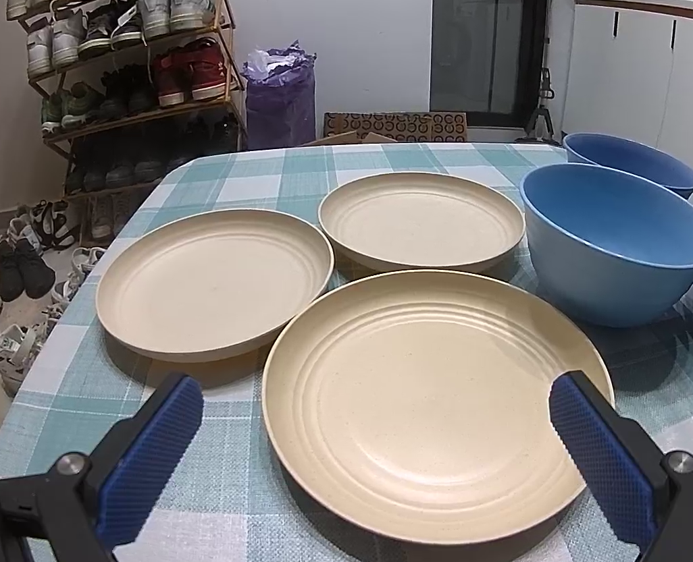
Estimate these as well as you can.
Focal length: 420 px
| the spot at x=467, y=391 depth value | 8.8 inches |
| the spot at x=280, y=488 depth estimate | 7.3 inches |
| spatial distance the spot at x=144, y=17 to the spot at x=529, y=509 | 46.0 inches |
| depth to the spot at x=144, y=17 | 31.7 inches |
| the spot at x=498, y=171 distance to camera | 20.4 inches |
